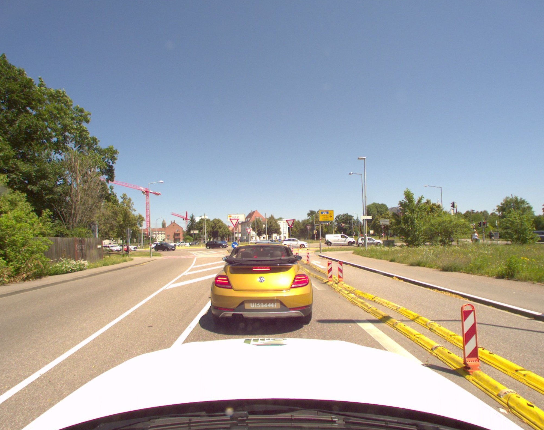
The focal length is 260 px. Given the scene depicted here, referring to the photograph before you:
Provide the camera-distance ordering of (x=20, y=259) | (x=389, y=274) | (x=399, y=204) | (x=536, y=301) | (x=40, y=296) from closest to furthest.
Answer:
1. (x=536, y=301)
2. (x=40, y=296)
3. (x=389, y=274)
4. (x=20, y=259)
5. (x=399, y=204)

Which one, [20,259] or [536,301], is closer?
[536,301]

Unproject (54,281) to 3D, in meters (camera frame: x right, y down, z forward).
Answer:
(-9.37, 2.85, 10.82)

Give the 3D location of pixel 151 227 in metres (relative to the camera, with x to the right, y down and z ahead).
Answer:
(-13.79, 1.45, 29.57)

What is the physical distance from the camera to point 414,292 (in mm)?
7250

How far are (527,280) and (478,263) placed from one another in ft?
6.60

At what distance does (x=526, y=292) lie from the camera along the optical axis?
21.2 feet

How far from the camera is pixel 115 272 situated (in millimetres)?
14824

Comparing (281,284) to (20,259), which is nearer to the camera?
(281,284)

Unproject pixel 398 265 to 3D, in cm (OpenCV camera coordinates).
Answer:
(619, 248, 1311)

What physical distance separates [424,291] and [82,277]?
1466 cm

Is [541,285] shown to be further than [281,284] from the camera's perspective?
Yes

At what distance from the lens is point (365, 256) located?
19.1 m

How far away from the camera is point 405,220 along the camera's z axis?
2652cm

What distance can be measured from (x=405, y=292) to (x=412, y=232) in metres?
20.5

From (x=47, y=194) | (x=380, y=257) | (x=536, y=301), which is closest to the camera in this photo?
(x=536, y=301)

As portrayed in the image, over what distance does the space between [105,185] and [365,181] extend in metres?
23.8

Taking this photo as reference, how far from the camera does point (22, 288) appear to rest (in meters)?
9.17

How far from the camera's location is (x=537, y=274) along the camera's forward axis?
300 inches

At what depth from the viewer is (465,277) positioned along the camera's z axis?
877cm

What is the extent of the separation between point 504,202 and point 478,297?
95125mm

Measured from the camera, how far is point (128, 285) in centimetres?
958

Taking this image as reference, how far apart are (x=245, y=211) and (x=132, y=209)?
20.7 m
